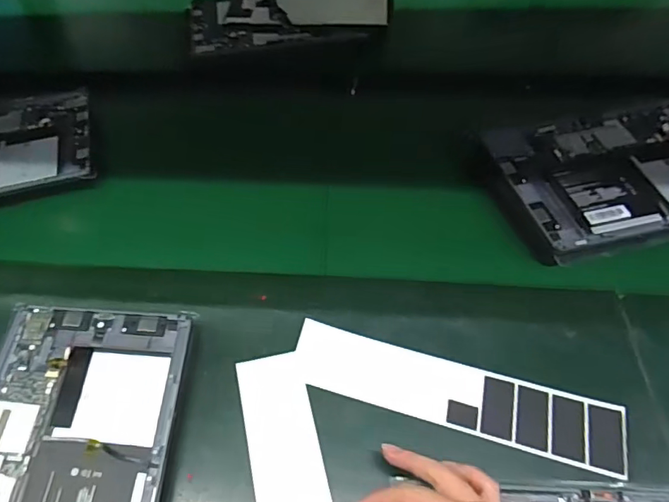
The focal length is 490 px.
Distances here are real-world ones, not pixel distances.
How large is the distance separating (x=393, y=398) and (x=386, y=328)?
62 millimetres

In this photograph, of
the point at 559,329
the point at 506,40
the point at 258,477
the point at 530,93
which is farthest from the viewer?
the point at 506,40

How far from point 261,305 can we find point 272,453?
134 millimetres

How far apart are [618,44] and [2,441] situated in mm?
1087

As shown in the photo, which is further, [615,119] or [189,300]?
[615,119]

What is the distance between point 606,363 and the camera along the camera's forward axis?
0.46 metres

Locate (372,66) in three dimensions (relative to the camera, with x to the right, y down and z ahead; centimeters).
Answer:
(4.8, -26.2, 70.9)

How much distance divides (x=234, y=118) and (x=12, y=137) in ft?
0.93

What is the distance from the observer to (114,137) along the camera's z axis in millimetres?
574

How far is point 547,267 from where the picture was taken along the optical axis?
50.9cm

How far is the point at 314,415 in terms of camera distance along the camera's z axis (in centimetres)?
41.7

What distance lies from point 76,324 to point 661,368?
1.694ft

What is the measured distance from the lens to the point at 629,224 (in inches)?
20.83

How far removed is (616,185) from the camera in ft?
1.83

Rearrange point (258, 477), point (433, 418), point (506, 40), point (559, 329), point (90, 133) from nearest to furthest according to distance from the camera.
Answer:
point (258, 477) → point (433, 418) → point (559, 329) → point (90, 133) → point (506, 40)

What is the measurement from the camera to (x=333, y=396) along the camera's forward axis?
0.43 meters

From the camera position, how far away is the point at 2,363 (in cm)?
39.2

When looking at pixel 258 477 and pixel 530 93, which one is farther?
pixel 530 93

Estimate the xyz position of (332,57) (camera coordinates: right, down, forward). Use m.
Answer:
(-0.008, -0.268, 0.683)

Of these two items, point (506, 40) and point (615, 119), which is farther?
point (506, 40)

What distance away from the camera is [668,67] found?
34.82 inches

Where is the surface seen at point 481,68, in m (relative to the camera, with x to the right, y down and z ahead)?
(0.299, -0.385, 1.089)

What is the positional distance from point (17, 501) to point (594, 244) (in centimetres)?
55.3
